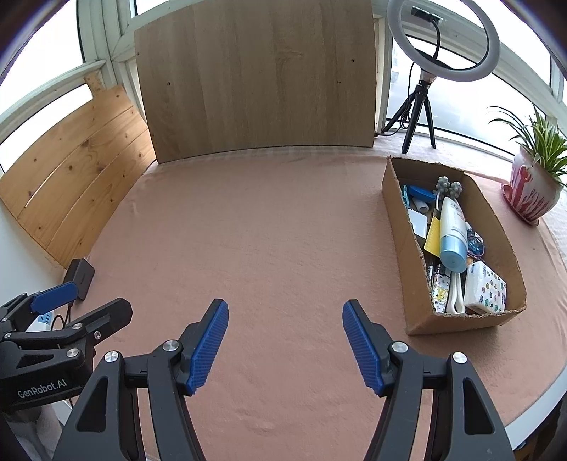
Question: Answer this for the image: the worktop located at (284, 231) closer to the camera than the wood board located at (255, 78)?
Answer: yep

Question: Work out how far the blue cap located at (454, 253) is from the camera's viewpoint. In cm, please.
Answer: 19.1 cm

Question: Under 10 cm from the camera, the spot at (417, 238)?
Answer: nope

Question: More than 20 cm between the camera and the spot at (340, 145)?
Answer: yep

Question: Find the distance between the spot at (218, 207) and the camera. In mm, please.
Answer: 345 mm

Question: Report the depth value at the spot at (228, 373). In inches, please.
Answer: 7.5 in

